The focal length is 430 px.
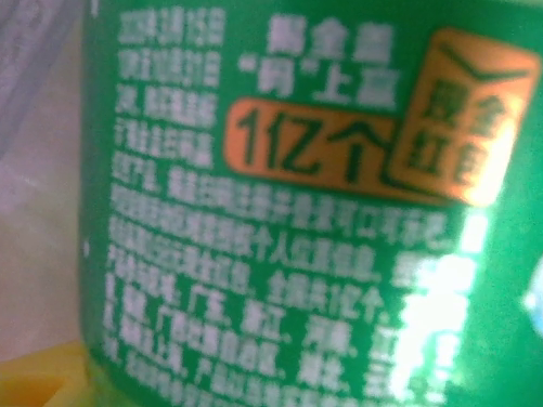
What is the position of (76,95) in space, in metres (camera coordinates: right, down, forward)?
(-0.039, -0.022, 0.083)

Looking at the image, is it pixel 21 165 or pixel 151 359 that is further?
pixel 21 165

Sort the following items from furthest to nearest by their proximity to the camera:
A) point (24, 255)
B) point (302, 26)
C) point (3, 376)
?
point (24, 255)
point (3, 376)
point (302, 26)

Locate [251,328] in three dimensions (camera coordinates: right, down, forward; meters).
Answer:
(-0.002, 0.014, 0.047)

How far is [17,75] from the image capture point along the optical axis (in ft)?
0.268

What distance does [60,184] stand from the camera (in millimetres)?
87

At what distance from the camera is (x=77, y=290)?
3.62 inches

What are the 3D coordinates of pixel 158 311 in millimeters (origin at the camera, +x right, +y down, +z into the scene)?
(-14, 13, 52)

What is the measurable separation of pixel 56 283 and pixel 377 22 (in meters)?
0.084

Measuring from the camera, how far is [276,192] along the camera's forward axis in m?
0.045

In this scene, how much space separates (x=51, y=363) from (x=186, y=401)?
0.108 feet

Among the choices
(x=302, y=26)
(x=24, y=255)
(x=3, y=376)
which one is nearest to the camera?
(x=302, y=26)

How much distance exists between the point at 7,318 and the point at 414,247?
0.090m

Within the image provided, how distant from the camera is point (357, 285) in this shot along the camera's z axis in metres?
0.044

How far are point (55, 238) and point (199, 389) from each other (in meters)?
0.056

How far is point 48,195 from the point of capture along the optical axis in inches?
3.43

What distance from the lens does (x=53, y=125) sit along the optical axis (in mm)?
84

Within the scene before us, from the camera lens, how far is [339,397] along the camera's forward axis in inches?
1.82

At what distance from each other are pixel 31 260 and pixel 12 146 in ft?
0.080

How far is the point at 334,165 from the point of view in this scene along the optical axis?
0.142 feet

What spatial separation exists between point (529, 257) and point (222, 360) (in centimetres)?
3.5

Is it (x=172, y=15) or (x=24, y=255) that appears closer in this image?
(x=172, y=15)

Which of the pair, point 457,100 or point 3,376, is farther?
point 3,376
